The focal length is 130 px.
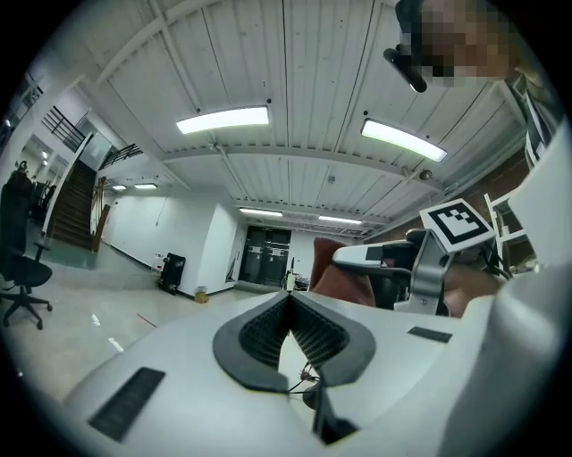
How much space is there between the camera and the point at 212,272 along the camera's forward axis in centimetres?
316.6

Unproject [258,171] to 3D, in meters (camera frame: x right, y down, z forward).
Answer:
(-0.583, -1.157, 2.680)

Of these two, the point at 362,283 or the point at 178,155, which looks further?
the point at 178,155

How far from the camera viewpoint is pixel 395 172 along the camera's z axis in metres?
1.820

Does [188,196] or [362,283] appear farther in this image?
[188,196]

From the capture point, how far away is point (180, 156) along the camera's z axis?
2040mm

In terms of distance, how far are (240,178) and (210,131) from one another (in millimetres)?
1330

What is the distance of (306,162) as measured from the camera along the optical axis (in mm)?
2269

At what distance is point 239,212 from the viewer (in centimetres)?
447.7

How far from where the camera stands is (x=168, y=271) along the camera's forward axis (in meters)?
2.464

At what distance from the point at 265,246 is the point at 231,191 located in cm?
271.8

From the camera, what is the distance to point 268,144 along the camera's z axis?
1952 mm

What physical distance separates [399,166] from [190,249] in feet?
15.243

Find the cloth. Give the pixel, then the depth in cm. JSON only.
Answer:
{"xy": [332, 277], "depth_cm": 16.8}

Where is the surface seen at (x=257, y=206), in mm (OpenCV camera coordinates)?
(-852, -597, 3927)

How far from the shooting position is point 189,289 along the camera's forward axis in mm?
2496

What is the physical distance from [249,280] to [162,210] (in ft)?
12.965

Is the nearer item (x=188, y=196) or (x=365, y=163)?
(x=365, y=163)
